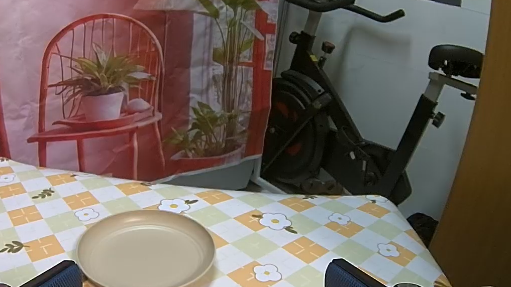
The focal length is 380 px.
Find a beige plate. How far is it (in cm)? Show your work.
Pixel: (143, 251)
Edges: (76, 249), (214, 255)
Size in pixels = sqrt((214 - 76)^2 + (255 - 249)^2) = 138 px
Actual size: about 19.4 cm
Depth = focal length * actual size / size in pixels = 380 * 19.4 / 138 = 53.4 cm
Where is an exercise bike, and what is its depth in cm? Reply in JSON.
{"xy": [314, 138], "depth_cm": 149.3}
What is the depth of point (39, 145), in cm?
105.3
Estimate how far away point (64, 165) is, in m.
1.13
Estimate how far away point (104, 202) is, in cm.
66.5
